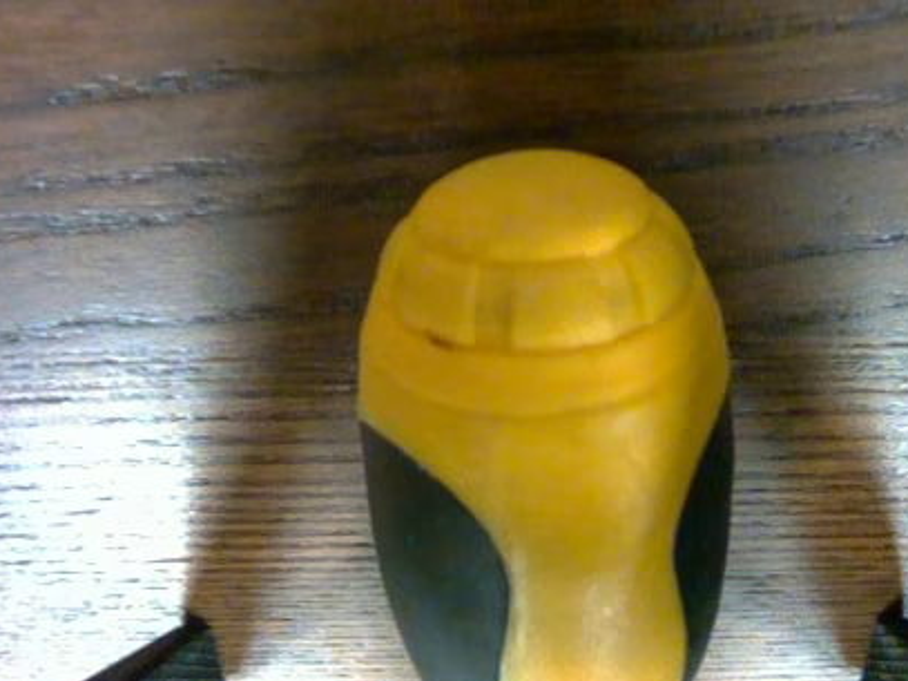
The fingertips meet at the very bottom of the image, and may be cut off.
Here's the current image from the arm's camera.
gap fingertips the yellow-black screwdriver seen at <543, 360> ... 5.8 cm.
